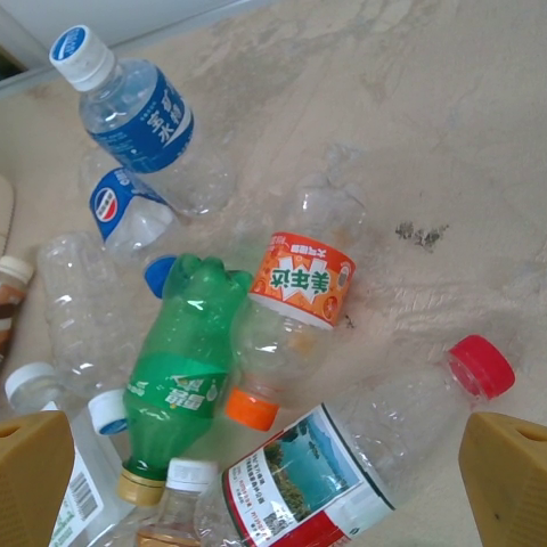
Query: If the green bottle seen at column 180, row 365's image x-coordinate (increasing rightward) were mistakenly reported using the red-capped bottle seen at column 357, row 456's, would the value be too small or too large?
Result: too large
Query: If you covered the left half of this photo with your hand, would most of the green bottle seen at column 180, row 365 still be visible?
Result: no
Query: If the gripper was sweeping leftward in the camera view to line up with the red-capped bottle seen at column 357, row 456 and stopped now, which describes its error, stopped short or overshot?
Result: overshot
